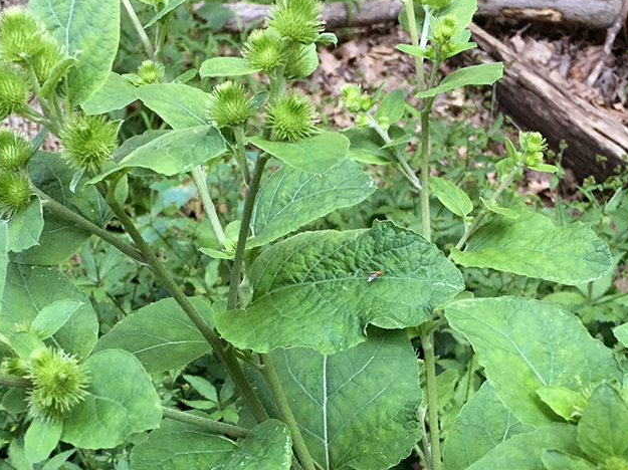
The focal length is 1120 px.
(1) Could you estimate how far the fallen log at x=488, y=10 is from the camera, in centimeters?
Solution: 225.7
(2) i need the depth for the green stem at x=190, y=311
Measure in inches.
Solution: 24.2
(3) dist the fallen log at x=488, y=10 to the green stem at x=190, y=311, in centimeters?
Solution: 182.8
